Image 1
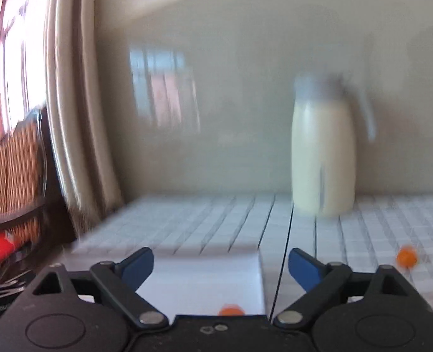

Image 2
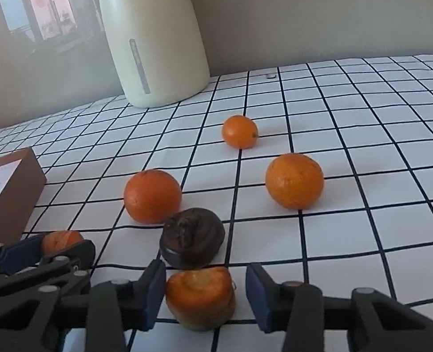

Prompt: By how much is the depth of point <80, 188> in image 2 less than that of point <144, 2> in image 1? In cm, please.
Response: 22.9

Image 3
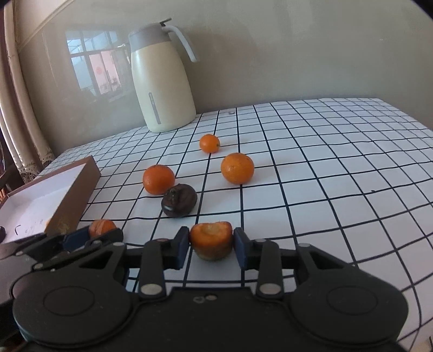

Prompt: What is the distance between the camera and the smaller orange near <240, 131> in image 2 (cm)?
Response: 29.5

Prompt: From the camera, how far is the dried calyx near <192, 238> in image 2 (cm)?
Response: 19.0

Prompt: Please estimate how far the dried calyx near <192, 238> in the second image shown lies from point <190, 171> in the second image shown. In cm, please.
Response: 11.2

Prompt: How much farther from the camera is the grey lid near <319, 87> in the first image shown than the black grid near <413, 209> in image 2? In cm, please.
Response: 16.9

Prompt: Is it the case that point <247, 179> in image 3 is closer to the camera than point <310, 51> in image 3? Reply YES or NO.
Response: YES

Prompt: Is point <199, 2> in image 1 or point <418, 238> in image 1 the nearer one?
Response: point <418, 238> in image 1

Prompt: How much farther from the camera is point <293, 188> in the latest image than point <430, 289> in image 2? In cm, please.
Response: 7.2

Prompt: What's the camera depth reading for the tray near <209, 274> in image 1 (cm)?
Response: 30.6

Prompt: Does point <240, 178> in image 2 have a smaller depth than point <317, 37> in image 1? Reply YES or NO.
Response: YES

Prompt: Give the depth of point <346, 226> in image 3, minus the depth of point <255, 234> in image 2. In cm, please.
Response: -5.8

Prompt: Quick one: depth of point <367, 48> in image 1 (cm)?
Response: 38.7

